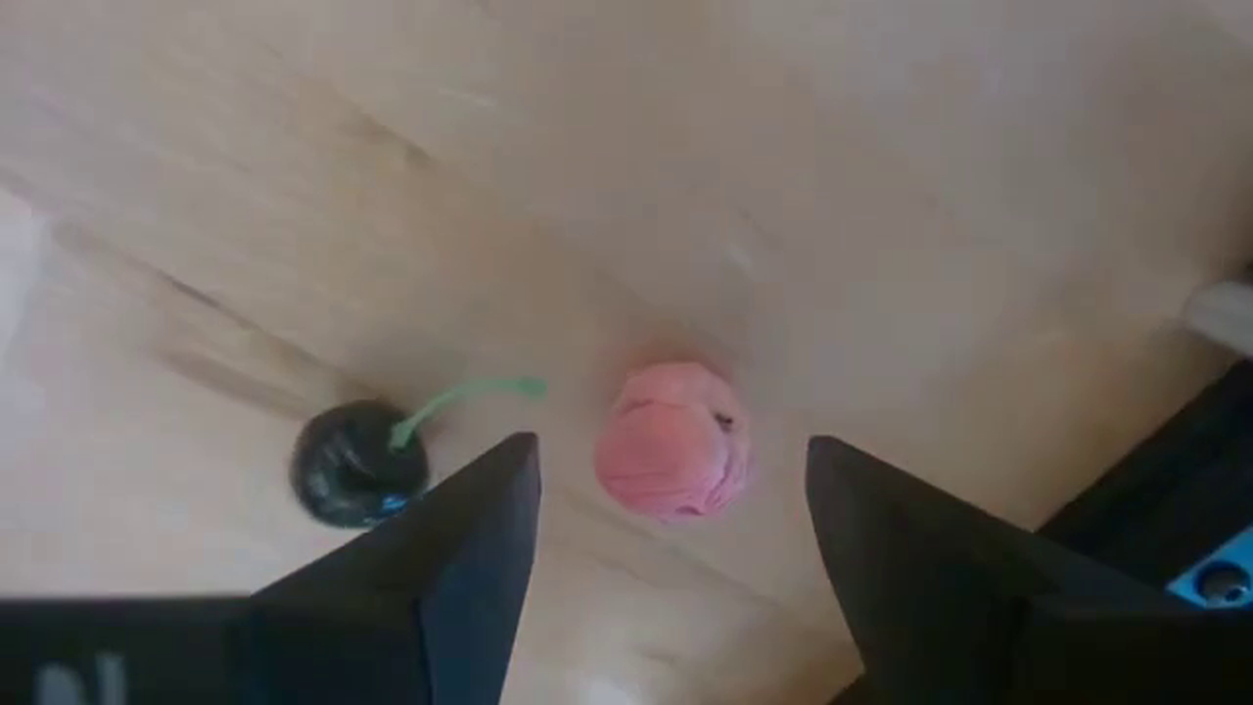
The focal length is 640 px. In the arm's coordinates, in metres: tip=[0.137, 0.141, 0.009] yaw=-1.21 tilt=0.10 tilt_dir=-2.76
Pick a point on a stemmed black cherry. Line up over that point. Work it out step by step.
Stemmed black cherry: pixel (361, 465)
Going straight down, the gripper lands at: (685, 449)
Gap right in the image: about -0.059 m
Gap up in the image: about -0.007 m
Image right, in the arm's axes = (cos(yaw), sin(yaw)) = (cos(-1.21), sin(-1.21)) = (0.353, -0.936)
Image up, in the arm's axes = (-sin(yaw), cos(yaw)) = (0.936, 0.353)
Move = gap right * image right + gap up * image up = -0.059 * (0.353, -0.936) + (-0.007) * (0.936, 0.353) = (-0.027, 0.053) m
Goal = tip + move = (0.137, 0.141) + (-0.027, 0.053) = (0.110, 0.194) m
Distance to move = sqrt((-0.027)^2 + 0.053^2) = 0.059 m
Lined up before the move (within 0.02 m)? 0.059 >= 0.02, so no
